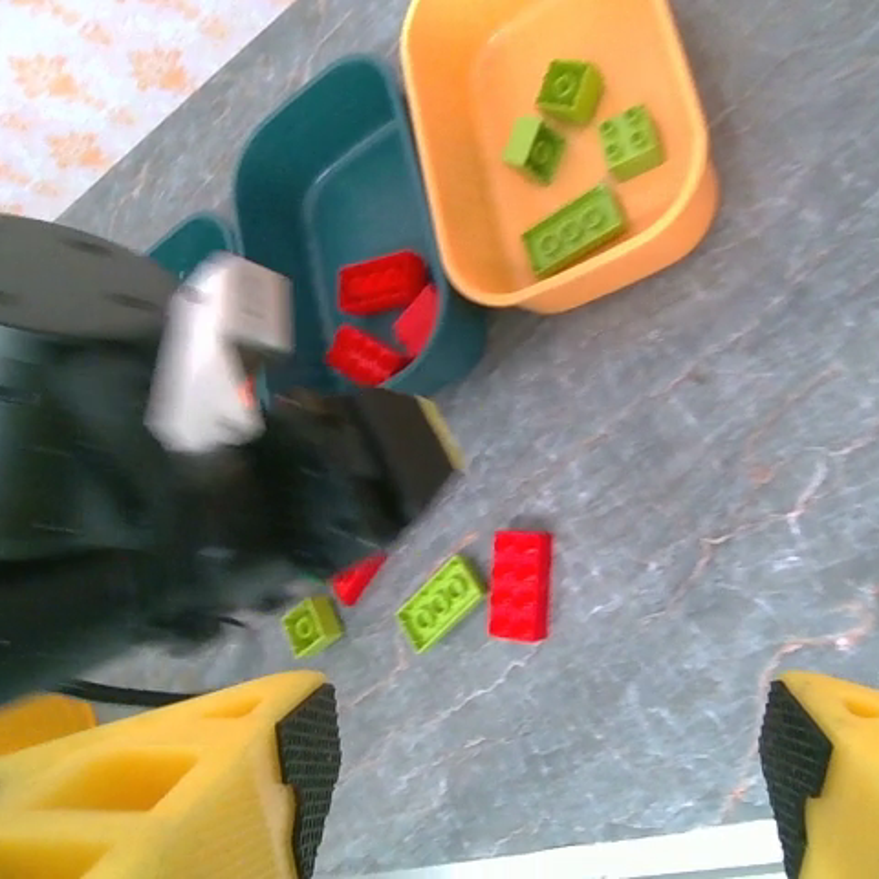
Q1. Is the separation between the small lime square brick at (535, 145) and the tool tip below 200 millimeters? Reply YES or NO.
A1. NO

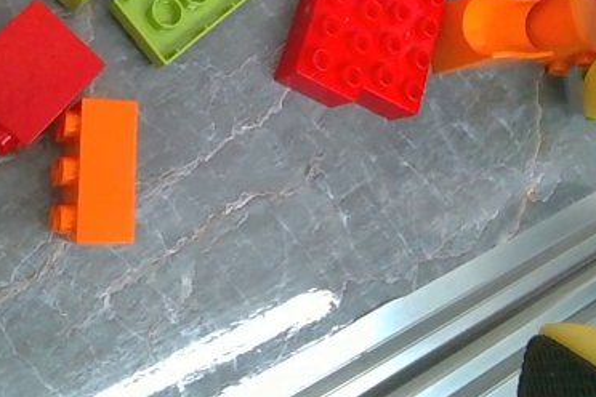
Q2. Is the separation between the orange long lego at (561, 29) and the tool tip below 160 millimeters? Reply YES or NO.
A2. NO

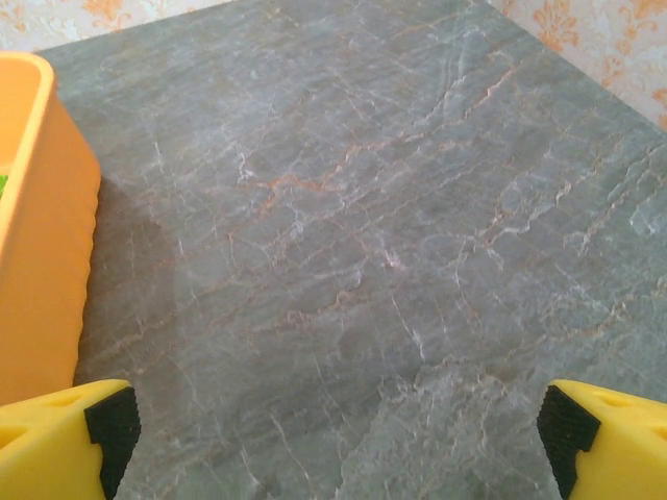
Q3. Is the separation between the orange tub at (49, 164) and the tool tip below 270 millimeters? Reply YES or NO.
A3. YES

